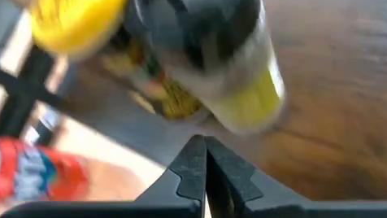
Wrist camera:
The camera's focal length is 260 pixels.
Comparing the spot at (x=354, y=111) and the dark-lidded jar @ (x=211, y=31), the more distant object is the spot at (x=354, y=111).
Comparing the spot at (x=186, y=93) and the spot at (x=36, y=26), the more distant object is the spot at (x=186, y=93).
Comparing the spot at (x=330, y=67) and the spot at (x=232, y=195), the more distant object is the spot at (x=330, y=67).
Comparing the spot at (x=229, y=36) and the spot at (x=185, y=118), the more distant object is the spot at (x=185, y=118).
Taking depth into account, the dark-lidded jar @ (x=211, y=31) and the spot at (x=186, y=93) are six centimetres apart.
Between the spot at (x=229, y=36) and the spot at (x=330, y=67), the distance is ten centimetres.
